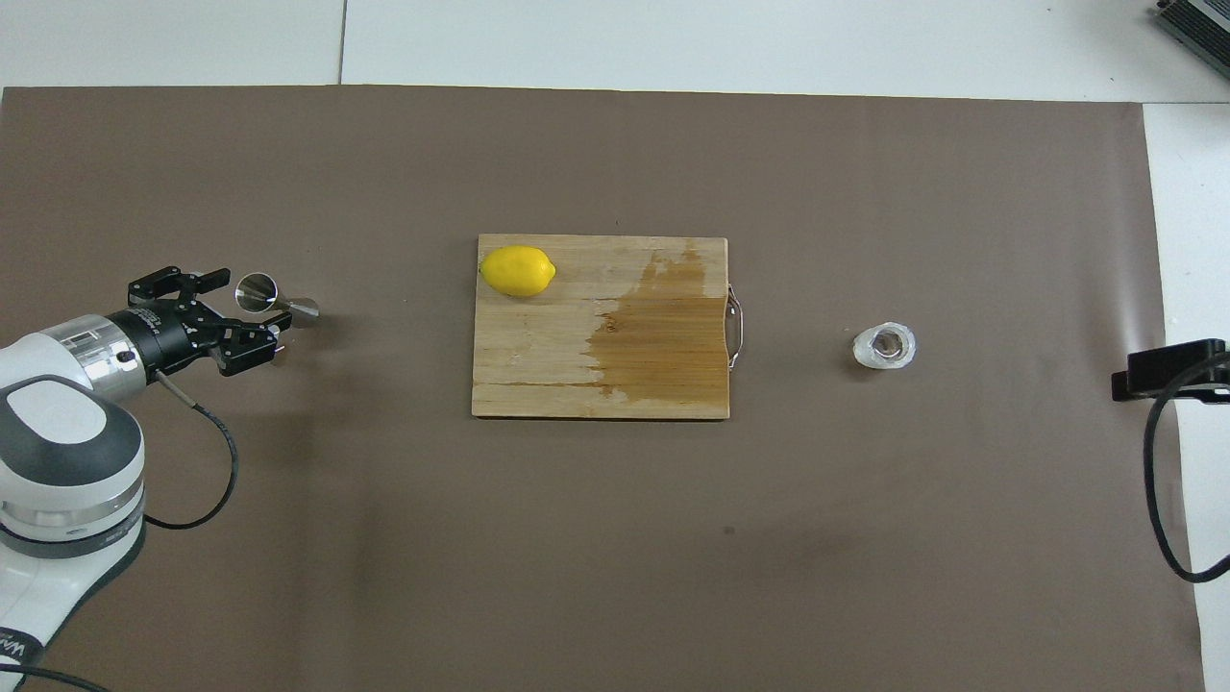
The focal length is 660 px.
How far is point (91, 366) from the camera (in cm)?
57.8
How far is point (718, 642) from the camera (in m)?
0.830
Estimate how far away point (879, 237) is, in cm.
90.1
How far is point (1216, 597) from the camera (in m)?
0.844
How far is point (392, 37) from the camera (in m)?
0.939
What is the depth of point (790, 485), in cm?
85.8
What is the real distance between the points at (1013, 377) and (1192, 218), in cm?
34.7
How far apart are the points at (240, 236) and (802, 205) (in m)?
0.769
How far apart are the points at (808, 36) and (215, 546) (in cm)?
105.7
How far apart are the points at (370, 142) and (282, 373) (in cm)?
33.8
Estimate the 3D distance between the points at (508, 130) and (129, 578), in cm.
75.7
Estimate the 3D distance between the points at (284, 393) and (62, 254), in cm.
37.1
